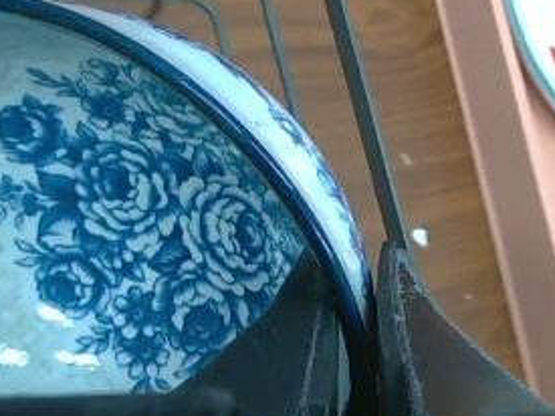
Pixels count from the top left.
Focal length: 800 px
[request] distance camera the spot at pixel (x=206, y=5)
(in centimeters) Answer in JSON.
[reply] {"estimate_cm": 36.1}
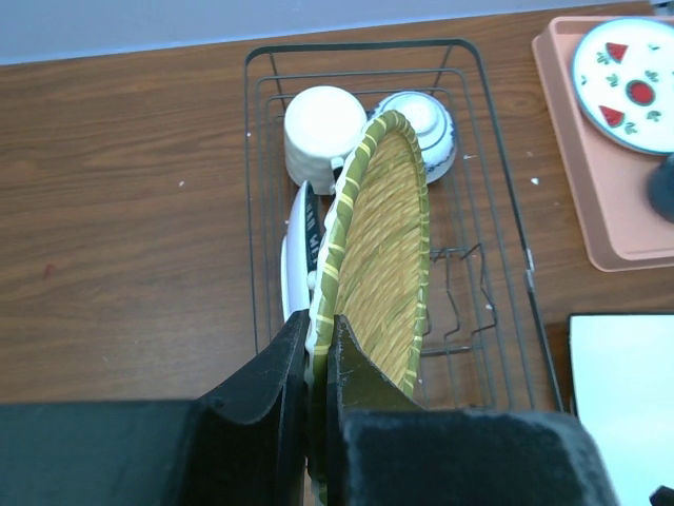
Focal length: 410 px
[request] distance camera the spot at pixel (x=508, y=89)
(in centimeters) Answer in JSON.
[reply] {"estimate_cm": 56.0}
